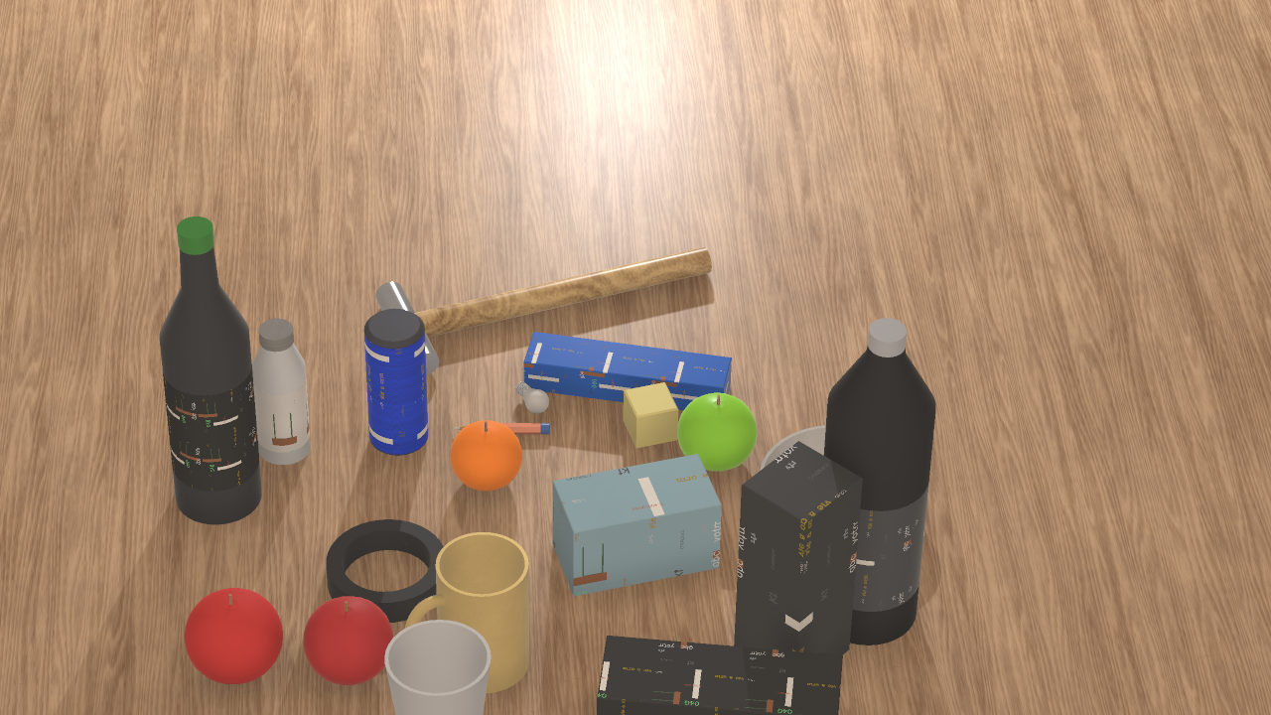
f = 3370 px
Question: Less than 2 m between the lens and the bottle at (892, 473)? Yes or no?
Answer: no

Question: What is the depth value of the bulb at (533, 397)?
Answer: Roughly 3.06 m from the viewpoint.

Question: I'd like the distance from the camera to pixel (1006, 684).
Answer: The camera is 2.82 m from pixel (1006, 684).

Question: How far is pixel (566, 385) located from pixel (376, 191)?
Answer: It's about 0.36 m.

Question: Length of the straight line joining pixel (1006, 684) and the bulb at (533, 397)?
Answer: About 0.52 m apart.

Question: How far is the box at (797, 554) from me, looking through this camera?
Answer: The camera is 2.70 m from the box at (797, 554).

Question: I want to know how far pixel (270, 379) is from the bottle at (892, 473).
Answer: My estimate is 0.58 m.

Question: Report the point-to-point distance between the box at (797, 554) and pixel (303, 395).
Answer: ~0.52 m

